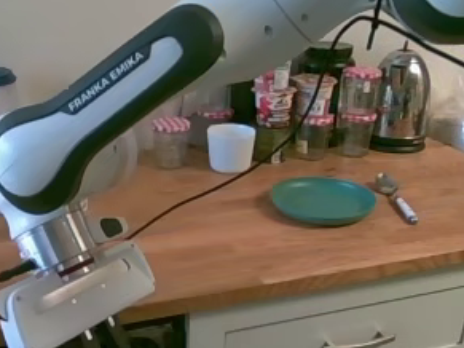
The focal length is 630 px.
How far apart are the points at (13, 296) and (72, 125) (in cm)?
20.2
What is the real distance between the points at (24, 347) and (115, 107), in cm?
26.7
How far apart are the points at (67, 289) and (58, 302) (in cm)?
2.1
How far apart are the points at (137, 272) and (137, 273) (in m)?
0.002
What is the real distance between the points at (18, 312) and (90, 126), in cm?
21.7
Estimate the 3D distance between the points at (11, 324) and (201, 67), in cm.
32.5
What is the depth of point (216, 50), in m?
0.536
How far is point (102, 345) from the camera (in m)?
0.712
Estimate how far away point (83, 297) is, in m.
0.707
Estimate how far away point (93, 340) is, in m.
0.706
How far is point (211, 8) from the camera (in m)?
0.540
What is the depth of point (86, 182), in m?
0.608
